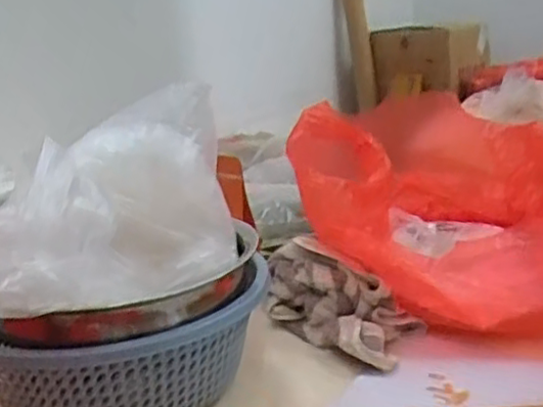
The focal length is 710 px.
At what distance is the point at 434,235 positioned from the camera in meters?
0.899

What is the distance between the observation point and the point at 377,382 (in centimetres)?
71.3

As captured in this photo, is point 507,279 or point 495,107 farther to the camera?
point 495,107

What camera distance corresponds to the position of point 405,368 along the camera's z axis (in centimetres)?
73.3

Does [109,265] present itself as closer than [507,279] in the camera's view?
Yes

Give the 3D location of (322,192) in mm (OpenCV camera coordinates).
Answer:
(58, -12, 802)

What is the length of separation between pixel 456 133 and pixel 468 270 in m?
0.311

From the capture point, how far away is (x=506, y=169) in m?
0.924

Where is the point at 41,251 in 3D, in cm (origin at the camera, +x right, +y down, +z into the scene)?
(-17.9, 3.7, 55.6)

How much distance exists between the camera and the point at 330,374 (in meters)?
0.746

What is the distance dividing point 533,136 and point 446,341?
0.269m

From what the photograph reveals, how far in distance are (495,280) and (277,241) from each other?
1.190ft

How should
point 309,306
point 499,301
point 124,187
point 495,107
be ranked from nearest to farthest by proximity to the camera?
point 124,187
point 499,301
point 309,306
point 495,107

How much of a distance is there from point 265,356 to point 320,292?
0.327ft

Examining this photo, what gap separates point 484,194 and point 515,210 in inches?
3.85

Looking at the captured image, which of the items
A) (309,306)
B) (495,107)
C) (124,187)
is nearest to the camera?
(124,187)

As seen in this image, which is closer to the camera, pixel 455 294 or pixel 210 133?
pixel 210 133

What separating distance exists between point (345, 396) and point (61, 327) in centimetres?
28.0

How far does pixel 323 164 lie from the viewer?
84.3cm

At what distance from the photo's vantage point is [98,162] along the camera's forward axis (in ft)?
2.107

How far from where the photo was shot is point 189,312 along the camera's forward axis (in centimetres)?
64.9

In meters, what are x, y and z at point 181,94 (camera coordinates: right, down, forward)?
(-0.085, -0.102, 0.670)

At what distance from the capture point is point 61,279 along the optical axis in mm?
571
